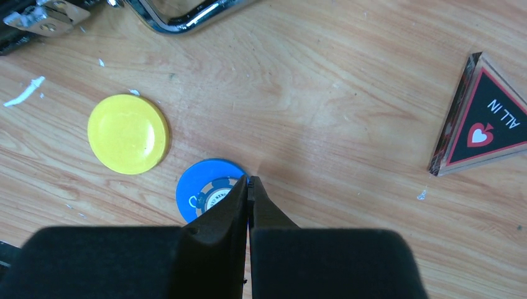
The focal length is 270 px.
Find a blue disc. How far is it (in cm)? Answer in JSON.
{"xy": [202, 187], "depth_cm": 16.6}
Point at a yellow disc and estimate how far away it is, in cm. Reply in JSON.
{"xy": [128, 132], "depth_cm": 16.2}
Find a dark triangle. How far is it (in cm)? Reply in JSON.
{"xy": [485, 128], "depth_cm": 14.8}
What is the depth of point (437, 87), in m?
0.15
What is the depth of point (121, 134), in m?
0.16
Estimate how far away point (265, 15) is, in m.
0.15
